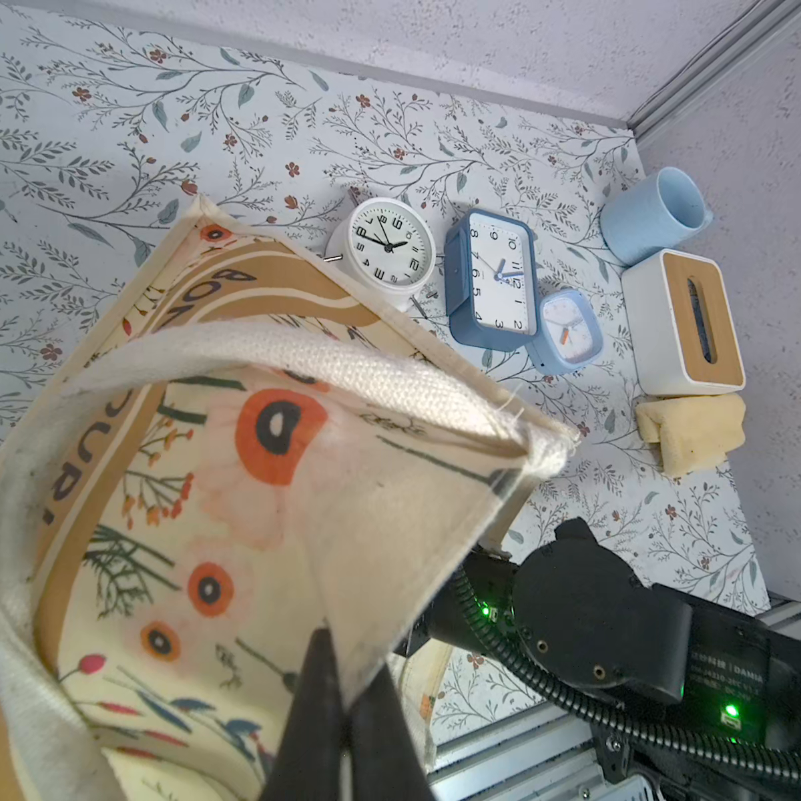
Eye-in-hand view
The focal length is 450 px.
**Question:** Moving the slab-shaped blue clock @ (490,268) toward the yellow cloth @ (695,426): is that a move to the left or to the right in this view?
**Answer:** Right

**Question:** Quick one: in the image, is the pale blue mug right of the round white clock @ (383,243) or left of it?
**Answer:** Right

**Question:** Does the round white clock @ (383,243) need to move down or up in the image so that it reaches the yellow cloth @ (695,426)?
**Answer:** Down

